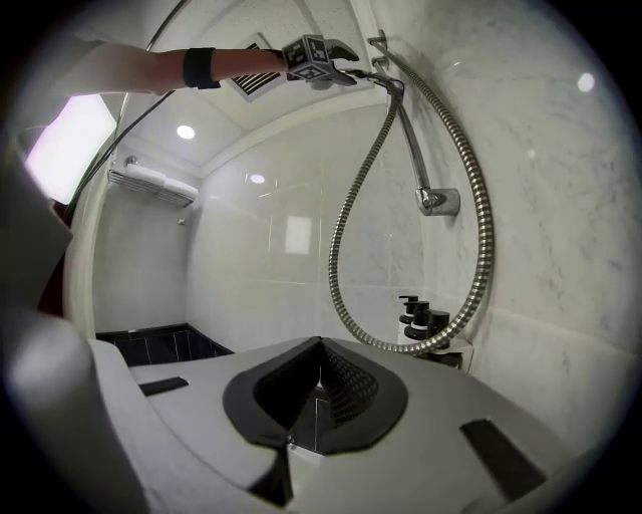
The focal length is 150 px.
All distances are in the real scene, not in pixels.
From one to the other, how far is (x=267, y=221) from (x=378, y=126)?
0.629 metres

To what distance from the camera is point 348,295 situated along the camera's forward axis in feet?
1.574

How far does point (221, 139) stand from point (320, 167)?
30.89 inches

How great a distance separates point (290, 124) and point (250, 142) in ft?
0.964

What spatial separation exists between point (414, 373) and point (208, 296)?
3.479 ft

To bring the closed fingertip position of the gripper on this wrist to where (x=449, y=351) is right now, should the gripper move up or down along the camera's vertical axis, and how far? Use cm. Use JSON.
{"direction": "down", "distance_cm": 5.4}

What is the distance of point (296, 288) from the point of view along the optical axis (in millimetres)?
555

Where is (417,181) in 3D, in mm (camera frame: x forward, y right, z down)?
(211, 159, -133)

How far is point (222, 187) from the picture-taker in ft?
2.758

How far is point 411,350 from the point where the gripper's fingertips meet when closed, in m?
0.132

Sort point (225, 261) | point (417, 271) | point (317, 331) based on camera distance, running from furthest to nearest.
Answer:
point (225, 261) → point (317, 331) → point (417, 271)

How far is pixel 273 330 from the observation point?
0.580m

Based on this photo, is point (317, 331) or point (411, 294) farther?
point (317, 331)

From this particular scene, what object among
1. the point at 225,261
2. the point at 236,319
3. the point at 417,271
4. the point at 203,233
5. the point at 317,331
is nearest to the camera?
the point at 417,271

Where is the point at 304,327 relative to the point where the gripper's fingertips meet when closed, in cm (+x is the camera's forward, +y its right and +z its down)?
(42.2, -6.0, 19.2)

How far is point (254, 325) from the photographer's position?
0.622 m

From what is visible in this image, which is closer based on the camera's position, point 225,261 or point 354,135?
point 354,135

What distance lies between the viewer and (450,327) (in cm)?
12.7

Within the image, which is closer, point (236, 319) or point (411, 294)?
point (411, 294)

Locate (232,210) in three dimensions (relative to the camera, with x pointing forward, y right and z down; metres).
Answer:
(0.759, -0.511, -0.287)

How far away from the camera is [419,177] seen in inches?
8.18

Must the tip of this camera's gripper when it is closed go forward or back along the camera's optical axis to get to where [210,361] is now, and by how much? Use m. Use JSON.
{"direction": "back", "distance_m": 0.047}

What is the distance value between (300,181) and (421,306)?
615 millimetres

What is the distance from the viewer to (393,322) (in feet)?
1.376

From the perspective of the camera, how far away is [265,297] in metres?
0.608

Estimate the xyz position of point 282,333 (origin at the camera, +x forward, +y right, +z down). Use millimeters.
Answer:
(563, -161, 292)

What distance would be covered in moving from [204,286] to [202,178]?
3.067ft
